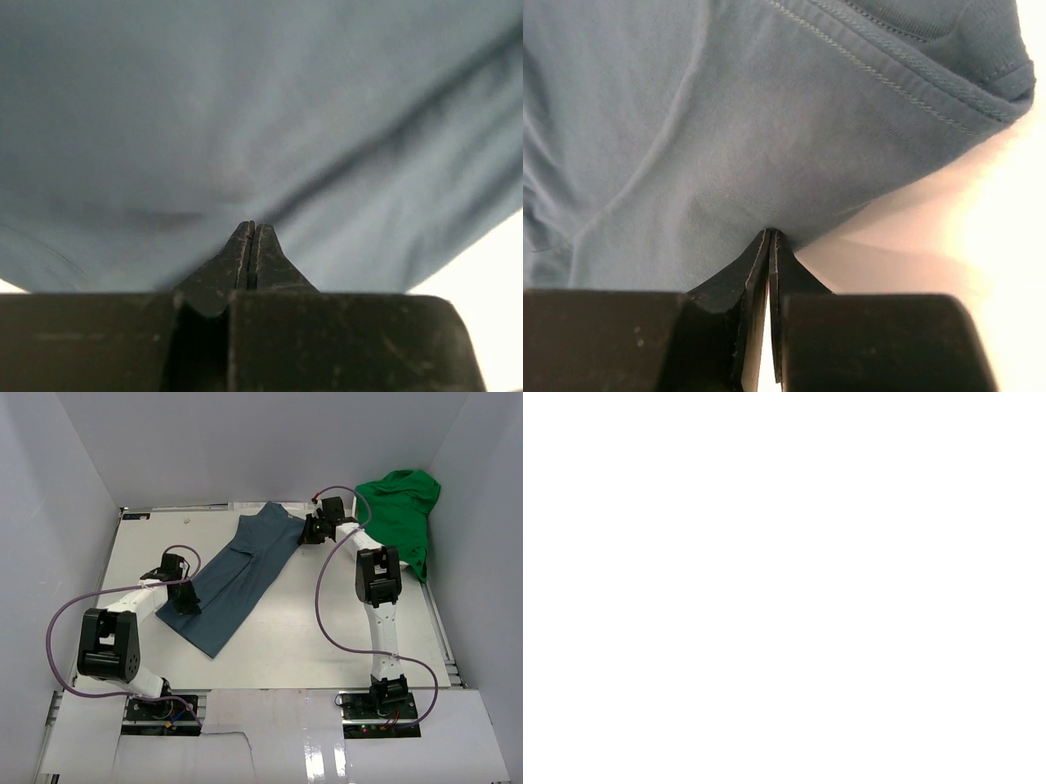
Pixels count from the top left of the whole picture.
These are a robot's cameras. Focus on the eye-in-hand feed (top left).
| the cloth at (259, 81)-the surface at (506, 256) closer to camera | The cloth at (259, 81) |
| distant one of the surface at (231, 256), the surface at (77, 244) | The surface at (77, 244) |
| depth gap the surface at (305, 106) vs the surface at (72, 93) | 3 centimeters |
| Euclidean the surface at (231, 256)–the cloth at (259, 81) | 7 centimeters |
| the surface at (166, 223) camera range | 17 centimeters |
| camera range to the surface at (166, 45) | 12 centimeters |
